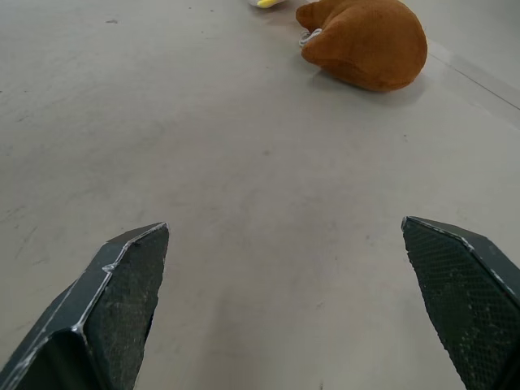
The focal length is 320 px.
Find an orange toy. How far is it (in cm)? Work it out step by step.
Location: (370, 45)
Edges: (302, 45), (426, 45)
Size in the image = 426 - 302 = 124 px
Actual size ≈ 8.7 cm
Distance from the camera = focal length · actual size / size in the image = 320 · 8.7 / 124 = 22.5 cm
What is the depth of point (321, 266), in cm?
15.3
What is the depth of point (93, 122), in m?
0.190
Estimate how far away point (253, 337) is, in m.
0.129
